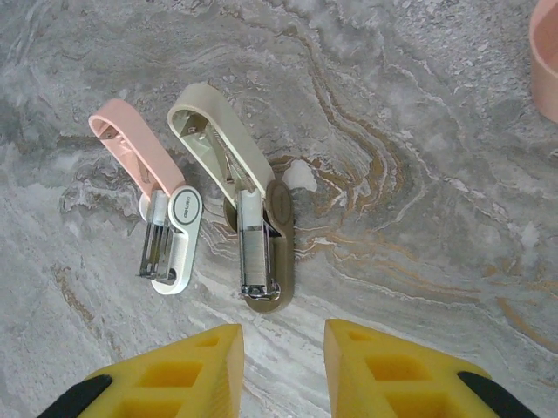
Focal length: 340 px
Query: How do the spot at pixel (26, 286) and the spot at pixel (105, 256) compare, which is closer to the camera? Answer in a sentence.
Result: Between the spot at pixel (105, 256) and the spot at pixel (26, 286), the nearer to the camera turns out to be the spot at pixel (105, 256).
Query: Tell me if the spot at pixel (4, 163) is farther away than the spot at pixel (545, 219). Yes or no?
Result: Yes
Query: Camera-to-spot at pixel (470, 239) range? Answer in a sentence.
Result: The spot at pixel (470, 239) lies at roughly 0.139 m from the camera.
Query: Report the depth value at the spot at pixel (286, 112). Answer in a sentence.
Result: Along the camera's viewing axis, the spot at pixel (286, 112) is 0.193 m out.
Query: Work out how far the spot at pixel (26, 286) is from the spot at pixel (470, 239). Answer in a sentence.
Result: The distance separating the spot at pixel (26, 286) and the spot at pixel (470, 239) is roughly 0.341 m.
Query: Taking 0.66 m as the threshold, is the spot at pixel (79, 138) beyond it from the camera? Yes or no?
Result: No
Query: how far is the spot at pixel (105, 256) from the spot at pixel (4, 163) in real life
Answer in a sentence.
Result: The segment joining the spot at pixel (4, 163) and the spot at pixel (105, 256) has a length of 0.207 m.
